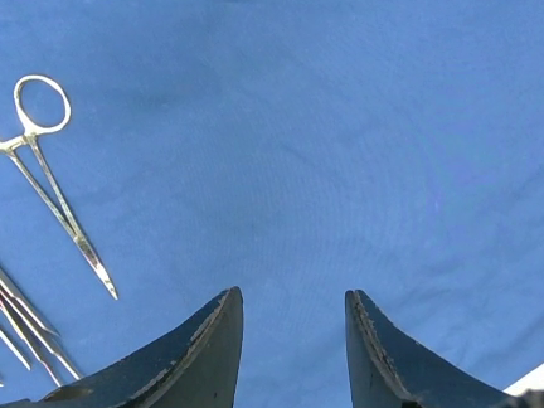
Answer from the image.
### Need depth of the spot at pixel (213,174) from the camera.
About 29.4cm.

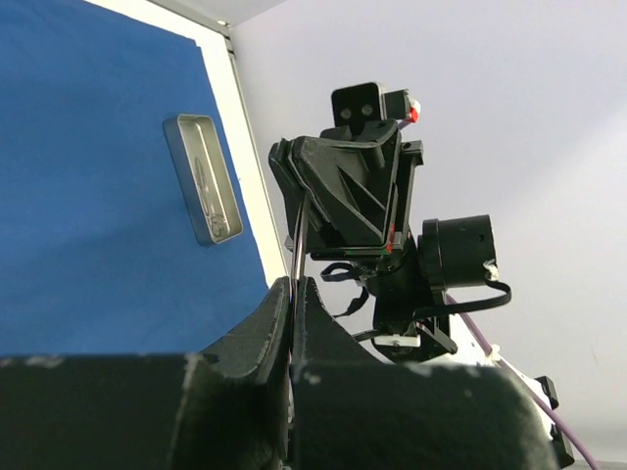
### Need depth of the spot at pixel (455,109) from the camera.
About 71.6cm.

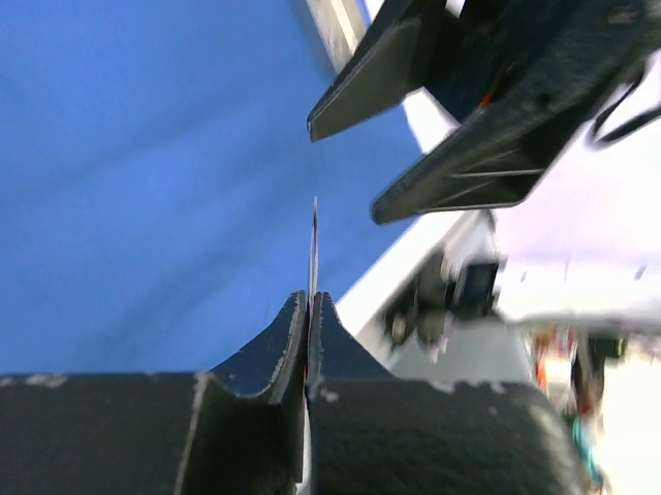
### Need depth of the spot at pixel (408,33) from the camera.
About 19.2cm.

